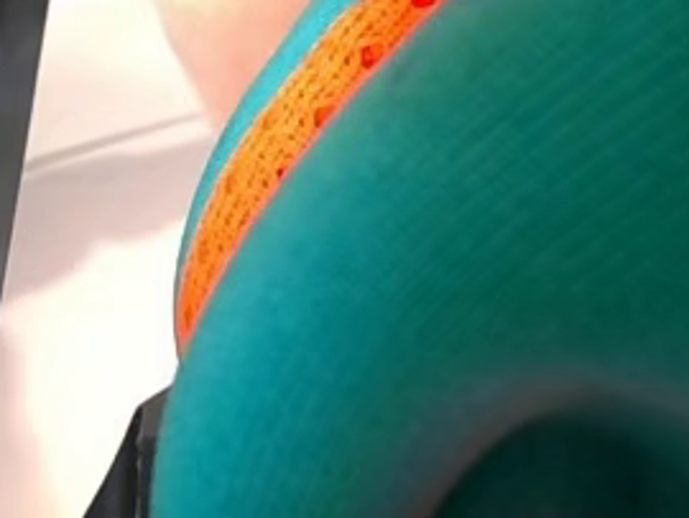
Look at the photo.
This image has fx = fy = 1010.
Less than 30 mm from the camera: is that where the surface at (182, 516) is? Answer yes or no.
no
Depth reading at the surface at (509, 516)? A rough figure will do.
approx. 65 mm
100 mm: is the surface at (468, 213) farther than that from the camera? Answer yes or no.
no
